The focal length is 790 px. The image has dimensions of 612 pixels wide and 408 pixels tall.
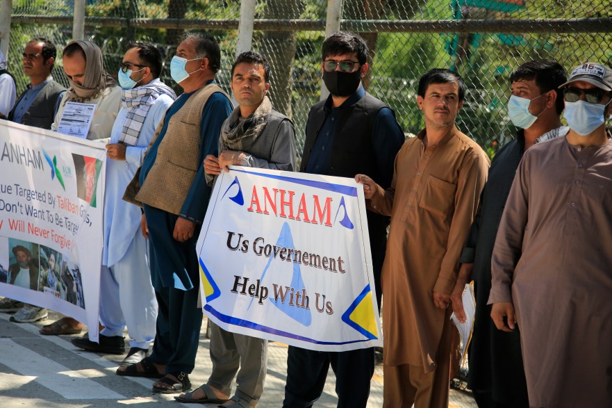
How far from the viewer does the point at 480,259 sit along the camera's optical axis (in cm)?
385

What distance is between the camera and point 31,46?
6709 mm

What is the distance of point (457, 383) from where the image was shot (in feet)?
18.0

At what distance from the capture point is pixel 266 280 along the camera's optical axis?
14.5 ft

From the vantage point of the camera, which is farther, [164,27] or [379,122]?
[164,27]

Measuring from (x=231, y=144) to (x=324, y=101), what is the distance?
1.98 ft

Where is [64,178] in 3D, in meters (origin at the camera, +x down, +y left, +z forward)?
(-0.18, 1.76, 5.76)

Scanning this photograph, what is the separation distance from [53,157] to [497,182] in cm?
344

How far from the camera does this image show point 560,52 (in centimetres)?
640

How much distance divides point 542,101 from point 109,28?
822 cm

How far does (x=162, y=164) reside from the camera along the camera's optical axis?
504cm

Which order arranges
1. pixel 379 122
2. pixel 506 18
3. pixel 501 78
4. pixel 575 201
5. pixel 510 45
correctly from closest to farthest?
pixel 575 201, pixel 379 122, pixel 506 18, pixel 510 45, pixel 501 78

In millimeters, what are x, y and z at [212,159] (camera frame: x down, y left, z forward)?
(-266, 561, 4713)

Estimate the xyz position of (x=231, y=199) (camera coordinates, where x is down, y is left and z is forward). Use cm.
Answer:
(-3, 43, 460)

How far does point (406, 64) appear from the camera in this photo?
34.6ft

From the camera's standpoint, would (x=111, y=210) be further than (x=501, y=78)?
No

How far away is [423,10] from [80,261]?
3422 mm

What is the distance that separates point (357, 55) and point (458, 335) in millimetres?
1601

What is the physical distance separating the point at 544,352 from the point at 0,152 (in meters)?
4.66

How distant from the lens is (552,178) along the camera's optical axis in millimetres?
3421

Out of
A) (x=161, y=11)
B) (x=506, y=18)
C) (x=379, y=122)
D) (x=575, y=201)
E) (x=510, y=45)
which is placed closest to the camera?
(x=575, y=201)

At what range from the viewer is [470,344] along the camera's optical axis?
4.02 metres

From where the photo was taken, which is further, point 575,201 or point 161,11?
point 161,11
